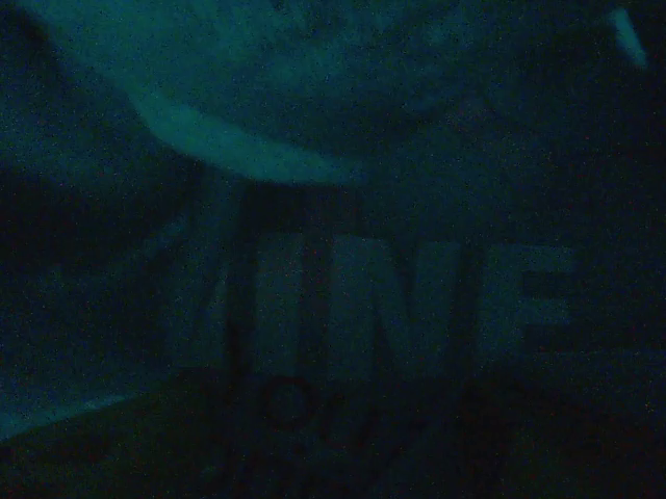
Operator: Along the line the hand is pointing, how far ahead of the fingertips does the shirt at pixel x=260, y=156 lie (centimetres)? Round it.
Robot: Approximately 2 cm
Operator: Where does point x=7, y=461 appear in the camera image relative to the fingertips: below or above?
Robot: Below
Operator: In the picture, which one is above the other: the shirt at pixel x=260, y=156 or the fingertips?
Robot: The shirt at pixel x=260, y=156
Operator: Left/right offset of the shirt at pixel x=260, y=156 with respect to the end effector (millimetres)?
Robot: 17 mm left
